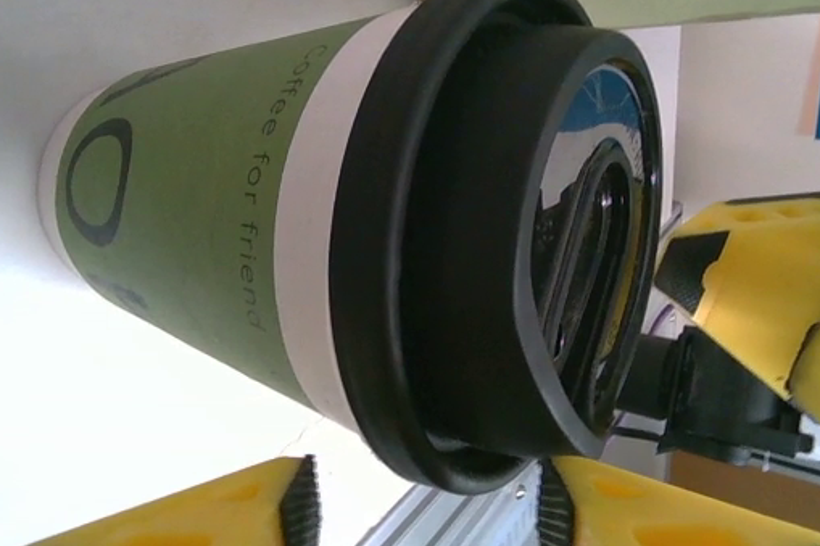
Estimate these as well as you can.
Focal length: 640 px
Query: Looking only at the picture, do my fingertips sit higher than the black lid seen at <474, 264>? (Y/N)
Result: N.
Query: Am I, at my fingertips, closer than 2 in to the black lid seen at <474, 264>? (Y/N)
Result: Y.
